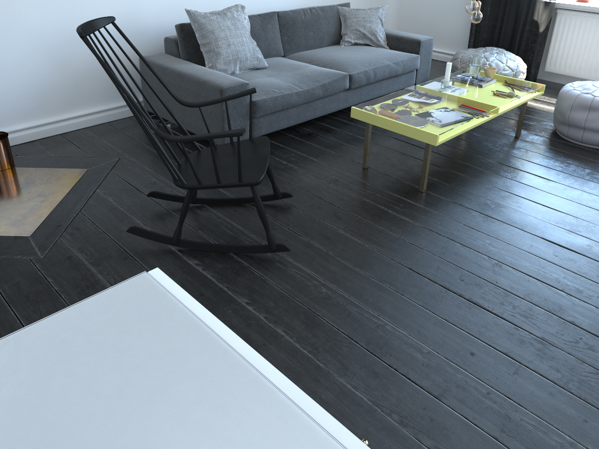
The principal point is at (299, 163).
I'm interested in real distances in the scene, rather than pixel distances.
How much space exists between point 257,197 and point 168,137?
0.47 metres

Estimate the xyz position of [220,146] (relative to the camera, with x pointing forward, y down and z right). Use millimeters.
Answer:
(2646, -86, -404)

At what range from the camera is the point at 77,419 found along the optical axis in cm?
878

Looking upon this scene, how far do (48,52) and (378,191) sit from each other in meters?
2.37

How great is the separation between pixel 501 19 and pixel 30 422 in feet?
30.8

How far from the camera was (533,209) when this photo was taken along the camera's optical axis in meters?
2.83

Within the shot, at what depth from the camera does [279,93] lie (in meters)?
3.48

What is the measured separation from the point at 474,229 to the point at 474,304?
593 millimetres

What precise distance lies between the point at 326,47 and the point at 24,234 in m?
3.01

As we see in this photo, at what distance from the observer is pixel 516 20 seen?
496cm

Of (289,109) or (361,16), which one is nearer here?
(289,109)

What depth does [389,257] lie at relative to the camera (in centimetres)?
240

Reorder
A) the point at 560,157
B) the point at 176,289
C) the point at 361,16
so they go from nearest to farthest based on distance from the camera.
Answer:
the point at 176,289
the point at 560,157
the point at 361,16

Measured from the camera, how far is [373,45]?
4.73 meters

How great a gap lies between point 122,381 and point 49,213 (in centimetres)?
767

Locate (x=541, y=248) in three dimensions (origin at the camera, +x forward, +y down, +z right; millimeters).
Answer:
(2489, 414, 1169)

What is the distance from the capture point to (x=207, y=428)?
28.9 ft

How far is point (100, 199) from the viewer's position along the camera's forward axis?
2.84m

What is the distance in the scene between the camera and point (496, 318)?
205 cm

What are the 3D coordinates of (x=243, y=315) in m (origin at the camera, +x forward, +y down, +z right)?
(2.03, 0.60, -0.22)

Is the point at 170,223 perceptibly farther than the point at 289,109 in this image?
No

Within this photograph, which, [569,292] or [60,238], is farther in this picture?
[60,238]

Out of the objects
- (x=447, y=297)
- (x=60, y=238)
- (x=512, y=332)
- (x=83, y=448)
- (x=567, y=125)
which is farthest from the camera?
(x=83, y=448)
